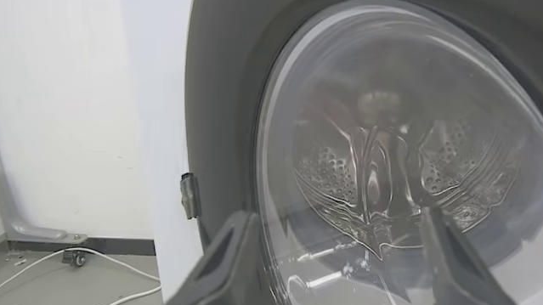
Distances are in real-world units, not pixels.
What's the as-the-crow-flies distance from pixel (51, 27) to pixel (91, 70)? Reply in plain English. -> Roughly 124 millimeters in a straight line.
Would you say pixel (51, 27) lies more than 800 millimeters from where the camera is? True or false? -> true
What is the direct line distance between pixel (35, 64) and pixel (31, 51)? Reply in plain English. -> approx 30 millimeters
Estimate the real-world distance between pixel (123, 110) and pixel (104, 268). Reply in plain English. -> approx 433 millimeters
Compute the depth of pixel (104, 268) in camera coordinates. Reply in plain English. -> Its depth is about 1193 millimeters.
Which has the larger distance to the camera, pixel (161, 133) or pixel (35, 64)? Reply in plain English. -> I think pixel (35, 64).
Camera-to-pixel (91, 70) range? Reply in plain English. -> It's 1108 millimeters away.
